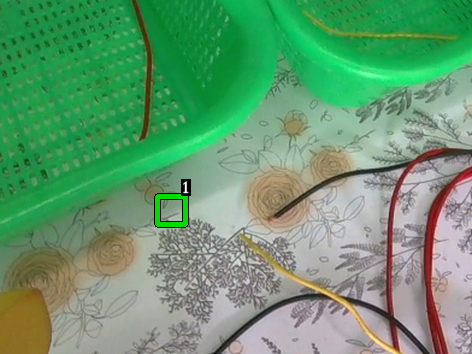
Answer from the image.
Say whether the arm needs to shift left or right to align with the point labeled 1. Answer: Relative to the end effector, the point labeled 1 falls on the left.
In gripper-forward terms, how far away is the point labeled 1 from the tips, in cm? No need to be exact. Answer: The forward offset of the point labeled 1 from the gripper's fingertips along the gripper's axis is 17 cm.
